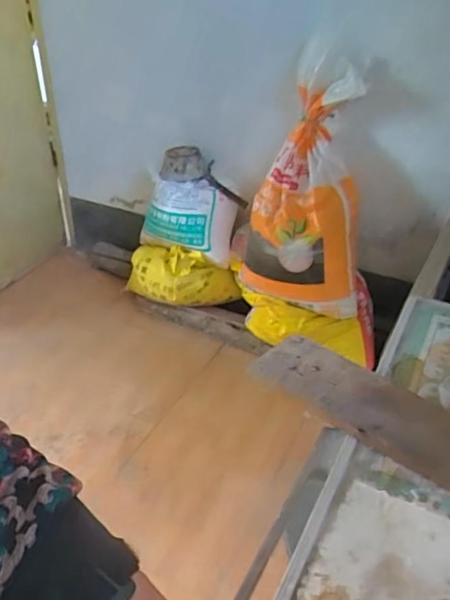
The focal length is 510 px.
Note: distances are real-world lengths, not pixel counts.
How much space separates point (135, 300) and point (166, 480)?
781 millimetres

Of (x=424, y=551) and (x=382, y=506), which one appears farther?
(x=382, y=506)

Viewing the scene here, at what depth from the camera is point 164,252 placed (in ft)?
6.316

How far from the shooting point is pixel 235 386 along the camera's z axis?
1651mm

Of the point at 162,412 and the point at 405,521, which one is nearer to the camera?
the point at 405,521

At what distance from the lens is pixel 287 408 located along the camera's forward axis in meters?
1.562

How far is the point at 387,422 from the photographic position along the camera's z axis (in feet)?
1.780

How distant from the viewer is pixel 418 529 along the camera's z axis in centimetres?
45.5

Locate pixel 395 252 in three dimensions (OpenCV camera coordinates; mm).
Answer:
(618, -170, 1830)

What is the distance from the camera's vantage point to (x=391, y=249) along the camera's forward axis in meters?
1.831

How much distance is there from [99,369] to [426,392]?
1.483 metres

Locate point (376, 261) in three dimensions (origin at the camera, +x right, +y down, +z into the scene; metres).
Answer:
(0.554, -0.140, 1.852)

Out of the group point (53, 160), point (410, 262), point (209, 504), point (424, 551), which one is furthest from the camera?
point (53, 160)

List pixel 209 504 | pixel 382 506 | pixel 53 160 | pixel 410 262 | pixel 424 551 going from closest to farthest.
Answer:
pixel 424 551
pixel 382 506
pixel 209 504
pixel 410 262
pixel 53 160

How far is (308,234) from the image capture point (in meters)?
1.559

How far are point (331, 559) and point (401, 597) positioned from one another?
6.1 centimetres

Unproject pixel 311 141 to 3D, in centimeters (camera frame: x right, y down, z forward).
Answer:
(28.3, -51.6, 166.7)

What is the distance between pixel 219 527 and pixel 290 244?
0.926 meters

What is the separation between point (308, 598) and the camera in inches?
15.86

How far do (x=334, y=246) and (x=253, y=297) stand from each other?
0.390 metres

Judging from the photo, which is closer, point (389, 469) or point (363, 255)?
point (389, 469)

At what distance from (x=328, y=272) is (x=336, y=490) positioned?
1127mm

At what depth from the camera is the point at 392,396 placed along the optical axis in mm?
577
